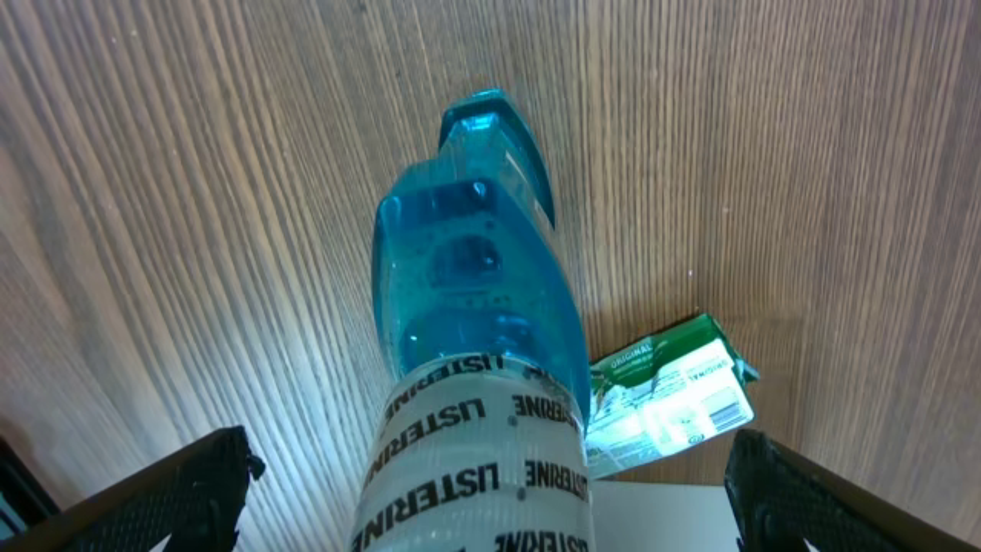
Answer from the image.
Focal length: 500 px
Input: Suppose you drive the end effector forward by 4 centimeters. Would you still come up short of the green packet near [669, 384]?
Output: Yes
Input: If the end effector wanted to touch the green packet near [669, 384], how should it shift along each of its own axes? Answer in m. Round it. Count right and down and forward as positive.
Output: +0.08, +0.06, +0.10
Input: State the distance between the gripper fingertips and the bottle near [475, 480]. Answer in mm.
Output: 40
